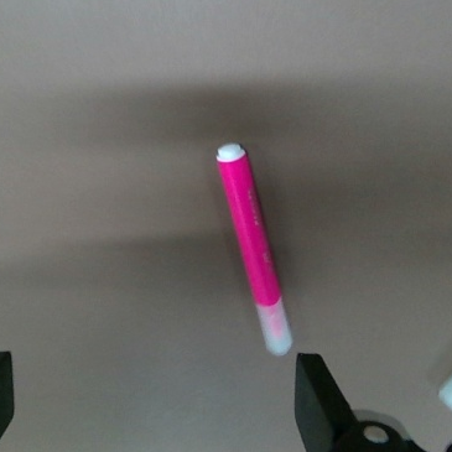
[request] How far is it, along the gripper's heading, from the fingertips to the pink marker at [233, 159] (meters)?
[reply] 0.092
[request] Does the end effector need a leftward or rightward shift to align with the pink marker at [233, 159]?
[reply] right
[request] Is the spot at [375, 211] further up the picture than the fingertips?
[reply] yes
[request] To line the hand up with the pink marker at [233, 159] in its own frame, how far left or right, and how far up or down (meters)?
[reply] 0.035 to the right; 0.067 up
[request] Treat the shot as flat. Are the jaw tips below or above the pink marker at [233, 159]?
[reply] below
